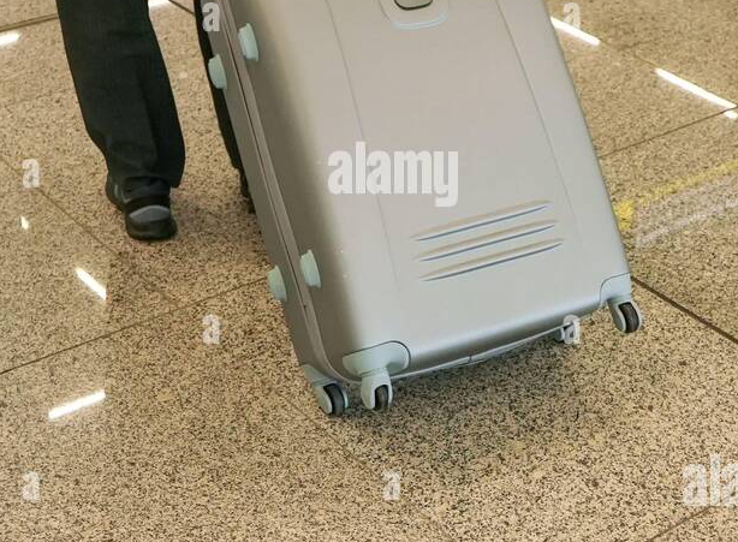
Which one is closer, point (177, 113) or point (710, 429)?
point (710, 429)

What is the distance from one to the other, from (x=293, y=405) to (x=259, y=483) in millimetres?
224

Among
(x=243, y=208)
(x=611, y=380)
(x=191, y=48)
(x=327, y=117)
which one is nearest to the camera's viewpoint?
(x=327, y=117)

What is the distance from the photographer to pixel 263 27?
2.25 m

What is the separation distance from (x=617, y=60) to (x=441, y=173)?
1.68m

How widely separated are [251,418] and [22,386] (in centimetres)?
43

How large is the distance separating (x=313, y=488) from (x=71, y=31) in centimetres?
109

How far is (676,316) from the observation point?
2.80m

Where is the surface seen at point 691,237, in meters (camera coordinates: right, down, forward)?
(0.69, -0.07, 3.04)

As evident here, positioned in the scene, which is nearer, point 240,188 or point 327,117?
point 327,117

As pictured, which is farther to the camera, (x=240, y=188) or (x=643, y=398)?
(x=240, y=188)

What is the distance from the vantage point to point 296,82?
2.24 meters

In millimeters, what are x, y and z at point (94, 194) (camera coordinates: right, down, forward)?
(-604, -170, 3171)

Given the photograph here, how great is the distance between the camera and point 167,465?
7.88 feet

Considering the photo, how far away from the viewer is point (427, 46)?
2290mm

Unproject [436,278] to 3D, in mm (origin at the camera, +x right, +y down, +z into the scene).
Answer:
(107, 11, 2258)

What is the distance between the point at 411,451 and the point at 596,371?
0.42 metres

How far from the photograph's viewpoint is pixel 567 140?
237 cm

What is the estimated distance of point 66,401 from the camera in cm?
255

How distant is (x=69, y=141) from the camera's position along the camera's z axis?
337cm

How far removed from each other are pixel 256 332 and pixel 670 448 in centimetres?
81

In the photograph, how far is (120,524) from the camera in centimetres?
228

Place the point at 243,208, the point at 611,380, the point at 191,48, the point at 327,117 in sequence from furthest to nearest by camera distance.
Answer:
1. the point at 191,48
2. the point at 243,208
3. the point at 611,380
4. the point at 327,117
